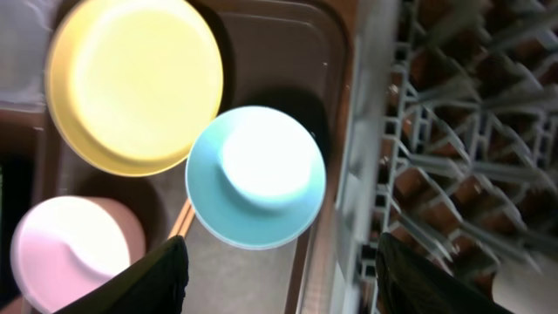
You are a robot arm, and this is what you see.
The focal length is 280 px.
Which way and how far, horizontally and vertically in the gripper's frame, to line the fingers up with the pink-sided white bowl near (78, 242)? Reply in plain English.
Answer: It's 21.1 centimetres to the left and 13.6 centimetres down in the gripper's frame.
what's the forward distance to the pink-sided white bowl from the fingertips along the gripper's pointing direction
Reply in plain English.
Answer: The pink-sided white bowl is 15.9 centimetres ahead.
